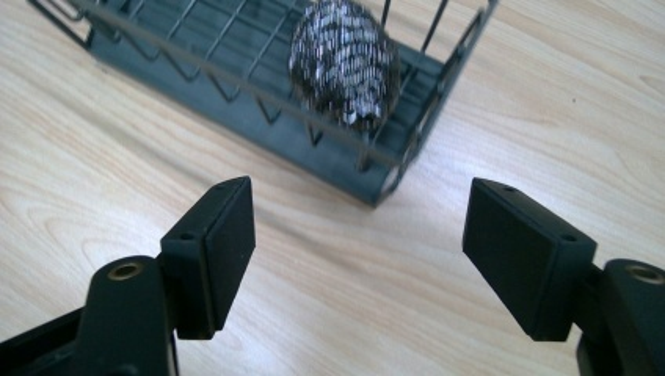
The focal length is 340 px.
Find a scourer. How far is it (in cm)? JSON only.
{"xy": [345, 63], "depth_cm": 15.1}
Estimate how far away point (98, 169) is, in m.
0.231
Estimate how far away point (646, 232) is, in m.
0.221
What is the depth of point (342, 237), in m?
0.221
